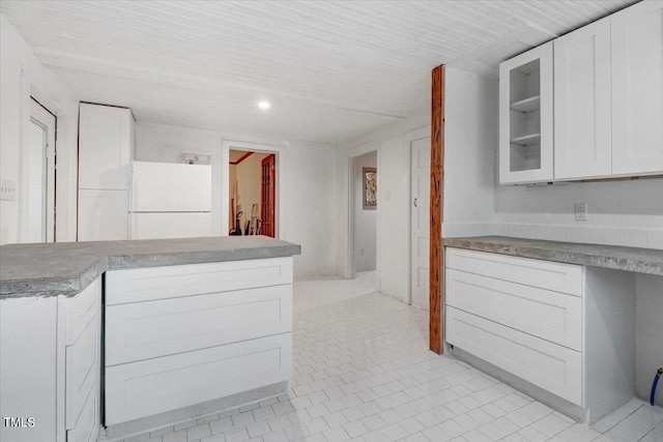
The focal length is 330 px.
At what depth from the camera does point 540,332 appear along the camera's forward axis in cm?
181

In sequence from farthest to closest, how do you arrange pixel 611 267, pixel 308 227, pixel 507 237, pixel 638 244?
pixel 308 227 > pixel 507 237 > pixel 638 244 > pixel 611 267

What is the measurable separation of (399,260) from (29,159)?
3607 mm

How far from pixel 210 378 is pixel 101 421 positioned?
0.49 m

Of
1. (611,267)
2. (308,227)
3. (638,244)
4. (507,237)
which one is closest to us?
(611,267)

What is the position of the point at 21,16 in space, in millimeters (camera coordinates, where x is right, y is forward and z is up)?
(-1811, 1906, 1198)

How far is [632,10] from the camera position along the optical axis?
5.63 ft

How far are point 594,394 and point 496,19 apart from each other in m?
2.12

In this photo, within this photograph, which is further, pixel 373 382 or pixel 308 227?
pixel 308 227

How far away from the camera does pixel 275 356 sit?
5.97ft

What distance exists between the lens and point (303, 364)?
2336mm

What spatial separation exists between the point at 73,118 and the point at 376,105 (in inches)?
118

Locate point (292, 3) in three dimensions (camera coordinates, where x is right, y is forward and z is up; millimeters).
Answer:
(-212, 1782, 1187)

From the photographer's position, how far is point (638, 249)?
173 centimetres

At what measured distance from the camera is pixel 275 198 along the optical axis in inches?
204

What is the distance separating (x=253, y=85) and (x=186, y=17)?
1060mm

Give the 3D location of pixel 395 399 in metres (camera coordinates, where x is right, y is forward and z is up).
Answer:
(0.37, 1.90, -1.04)

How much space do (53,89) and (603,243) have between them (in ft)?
13.8

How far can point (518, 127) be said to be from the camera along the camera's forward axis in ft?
7.80

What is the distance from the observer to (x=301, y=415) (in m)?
1.75

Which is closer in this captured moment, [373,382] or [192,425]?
[192,425]

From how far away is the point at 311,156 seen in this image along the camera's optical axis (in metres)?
5.22

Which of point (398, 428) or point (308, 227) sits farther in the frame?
point (308, 227)
